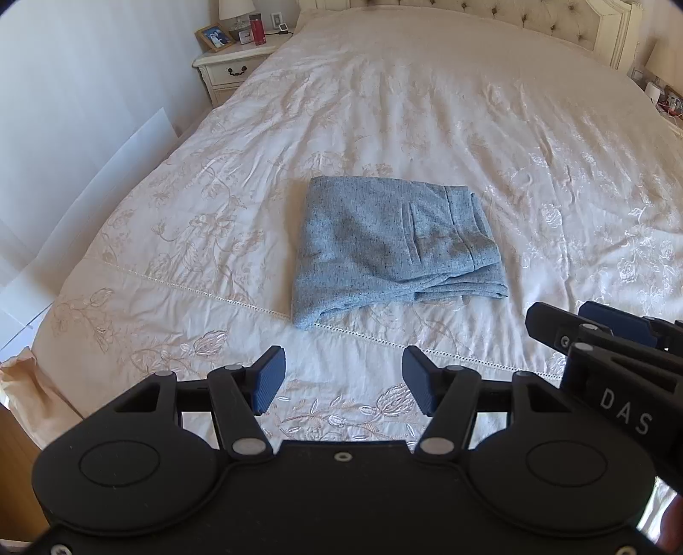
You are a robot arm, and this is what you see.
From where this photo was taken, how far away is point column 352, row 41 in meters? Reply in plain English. 1.002 m.
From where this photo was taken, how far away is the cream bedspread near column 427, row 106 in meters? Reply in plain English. 0.697 m.
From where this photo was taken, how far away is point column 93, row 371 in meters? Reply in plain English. 0.385 m.
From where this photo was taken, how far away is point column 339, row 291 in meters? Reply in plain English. 0.419 m.
